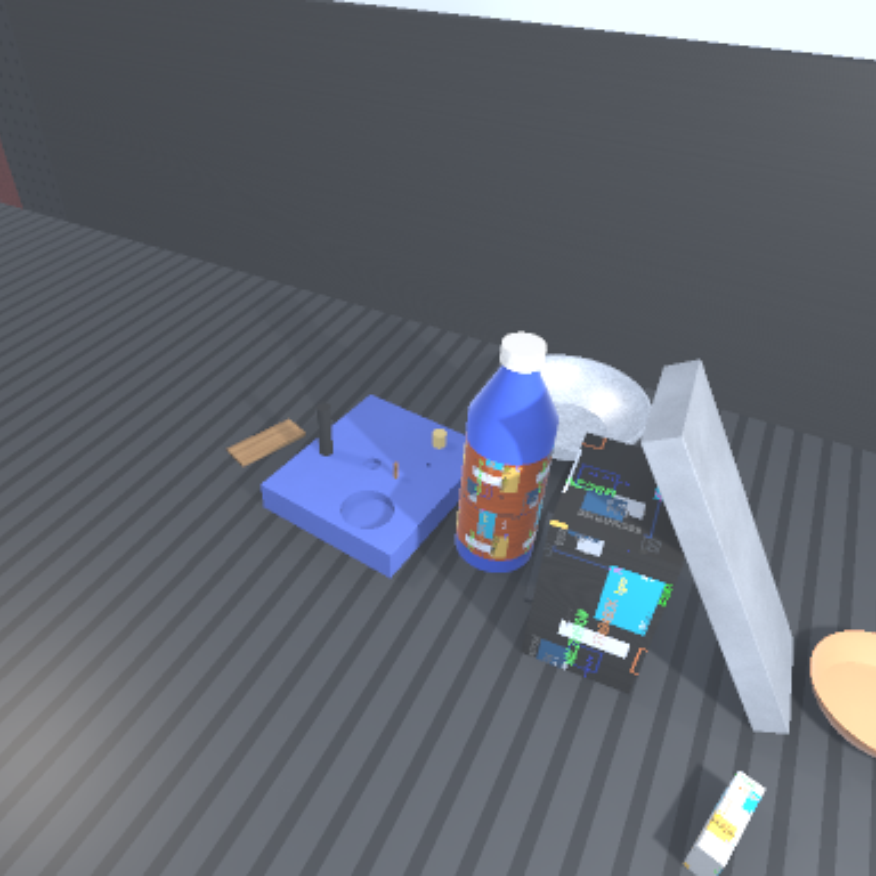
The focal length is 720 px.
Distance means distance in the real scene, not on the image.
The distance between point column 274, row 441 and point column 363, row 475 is 11.8 cm.
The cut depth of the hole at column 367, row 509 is 1.0 cm.
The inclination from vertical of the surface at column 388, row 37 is 0°.
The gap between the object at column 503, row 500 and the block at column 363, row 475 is 1.7 cm.
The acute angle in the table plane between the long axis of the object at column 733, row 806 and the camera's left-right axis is 50°.
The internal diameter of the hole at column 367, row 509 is 4.5 cm.
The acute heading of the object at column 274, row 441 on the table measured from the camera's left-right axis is 43°.
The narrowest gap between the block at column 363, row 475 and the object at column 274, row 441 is 3.4 cm.
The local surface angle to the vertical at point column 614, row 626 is 0°.
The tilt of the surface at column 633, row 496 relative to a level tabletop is 0°.
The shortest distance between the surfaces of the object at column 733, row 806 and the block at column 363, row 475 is 26.8 cm.
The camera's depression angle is 40°.
